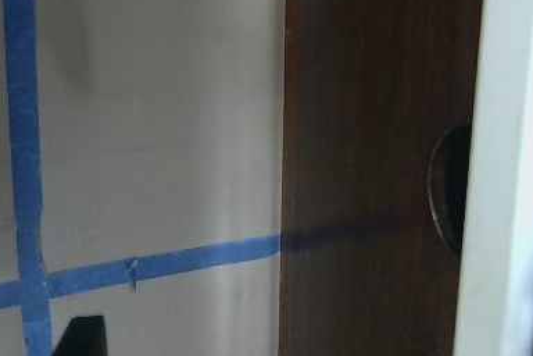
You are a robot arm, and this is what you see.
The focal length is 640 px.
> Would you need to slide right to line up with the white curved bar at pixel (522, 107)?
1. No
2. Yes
2
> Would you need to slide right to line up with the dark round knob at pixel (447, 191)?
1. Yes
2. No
1
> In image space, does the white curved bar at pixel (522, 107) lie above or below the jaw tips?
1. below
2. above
2
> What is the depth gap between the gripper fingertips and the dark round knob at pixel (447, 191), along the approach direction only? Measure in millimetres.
18 mm.
